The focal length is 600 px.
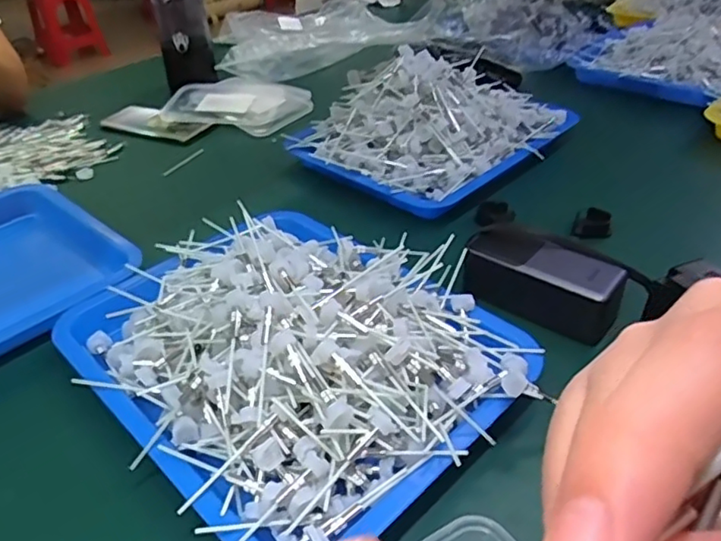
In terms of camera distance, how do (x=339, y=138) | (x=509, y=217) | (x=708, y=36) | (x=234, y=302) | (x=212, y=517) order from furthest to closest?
(x=708, y=36) > (x=339, y=138) > (x=509, y=217) > (x=234, y=302) > (x=212, y=517)

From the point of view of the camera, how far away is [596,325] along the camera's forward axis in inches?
19.00

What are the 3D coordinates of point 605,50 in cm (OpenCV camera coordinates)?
(41.7, -37.5, 101.4)

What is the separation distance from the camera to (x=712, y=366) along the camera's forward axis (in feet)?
0.278

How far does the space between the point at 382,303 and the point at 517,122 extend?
1.452 feet

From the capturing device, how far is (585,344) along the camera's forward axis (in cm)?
49.7

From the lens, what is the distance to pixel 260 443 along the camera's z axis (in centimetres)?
38.1

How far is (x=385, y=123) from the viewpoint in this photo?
701 mm

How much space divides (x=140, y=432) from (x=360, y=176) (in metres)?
0.386

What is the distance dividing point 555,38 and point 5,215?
0.893 metres

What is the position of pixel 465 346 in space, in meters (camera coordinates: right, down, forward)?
(0.079, 0.057, 0.448)

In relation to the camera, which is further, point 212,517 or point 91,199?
point 91,199

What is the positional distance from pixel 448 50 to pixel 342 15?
0.331 meters

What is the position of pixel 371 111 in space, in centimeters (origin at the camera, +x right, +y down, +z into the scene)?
(1.3, -19.2, 71.7)

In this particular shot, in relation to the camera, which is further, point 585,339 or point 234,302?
point 585,339

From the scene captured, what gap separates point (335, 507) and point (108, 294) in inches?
10.93

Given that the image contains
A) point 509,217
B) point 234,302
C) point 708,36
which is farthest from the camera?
point 708,36

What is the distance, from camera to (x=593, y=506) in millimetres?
76

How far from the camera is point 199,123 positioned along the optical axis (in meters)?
0.878

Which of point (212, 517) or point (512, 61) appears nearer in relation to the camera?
point (212, 517)

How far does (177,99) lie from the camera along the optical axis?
37.74 inches

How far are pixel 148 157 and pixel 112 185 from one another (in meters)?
0.073

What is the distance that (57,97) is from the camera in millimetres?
1608
